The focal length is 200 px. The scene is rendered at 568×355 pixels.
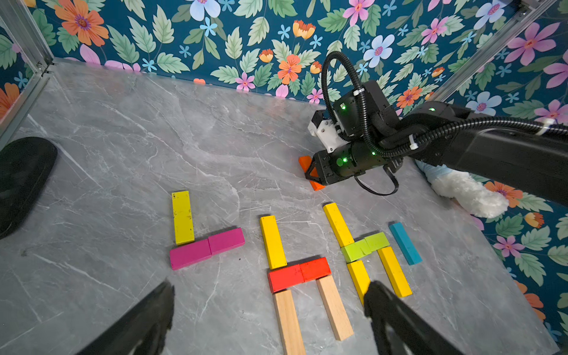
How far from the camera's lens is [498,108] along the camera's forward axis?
600 millimetres

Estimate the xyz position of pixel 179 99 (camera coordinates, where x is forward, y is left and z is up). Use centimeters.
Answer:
(49.8, 23.8, 18.5)

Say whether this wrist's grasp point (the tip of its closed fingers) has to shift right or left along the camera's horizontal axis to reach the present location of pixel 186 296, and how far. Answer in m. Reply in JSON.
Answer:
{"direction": "left", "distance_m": 0.040}

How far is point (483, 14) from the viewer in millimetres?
535

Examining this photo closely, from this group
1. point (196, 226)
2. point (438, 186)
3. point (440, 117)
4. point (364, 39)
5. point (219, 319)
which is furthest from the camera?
point (438, 186)

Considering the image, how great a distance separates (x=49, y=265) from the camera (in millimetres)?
273

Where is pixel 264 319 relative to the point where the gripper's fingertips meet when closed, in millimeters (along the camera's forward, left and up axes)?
(221, 16, -159)

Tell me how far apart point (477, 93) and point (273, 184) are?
74.1cm

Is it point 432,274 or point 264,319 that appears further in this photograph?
point 432,274

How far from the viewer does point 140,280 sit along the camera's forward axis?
294mm

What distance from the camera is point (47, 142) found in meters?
0.329

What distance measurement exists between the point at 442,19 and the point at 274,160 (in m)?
0.574

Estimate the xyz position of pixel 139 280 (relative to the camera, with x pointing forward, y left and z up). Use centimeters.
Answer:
(29.5, 20.0, -14.1)

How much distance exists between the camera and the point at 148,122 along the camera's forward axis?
0.438m

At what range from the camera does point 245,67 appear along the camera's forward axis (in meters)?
0.558

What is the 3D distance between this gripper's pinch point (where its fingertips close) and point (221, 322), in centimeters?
26.5

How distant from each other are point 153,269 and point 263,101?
473mm

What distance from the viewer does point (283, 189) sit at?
0.453 metres

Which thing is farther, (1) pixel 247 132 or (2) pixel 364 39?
(2) pixel 364 39

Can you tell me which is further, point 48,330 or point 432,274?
point 432,274

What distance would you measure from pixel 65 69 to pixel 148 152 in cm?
28.2

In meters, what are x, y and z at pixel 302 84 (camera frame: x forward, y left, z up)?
(0.627, -0.088, 0.277)

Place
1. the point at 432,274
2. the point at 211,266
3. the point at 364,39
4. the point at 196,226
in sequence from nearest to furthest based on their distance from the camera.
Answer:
the point at 211,266, the point at 196,226, the point at 432,274, the point at 364,39

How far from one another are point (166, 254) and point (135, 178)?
0.491 feet

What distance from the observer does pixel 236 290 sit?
1.063 feet

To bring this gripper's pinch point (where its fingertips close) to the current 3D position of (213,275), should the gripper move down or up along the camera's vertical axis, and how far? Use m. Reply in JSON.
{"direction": "down", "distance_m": 0.099}

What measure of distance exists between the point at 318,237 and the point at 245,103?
0.391 metres
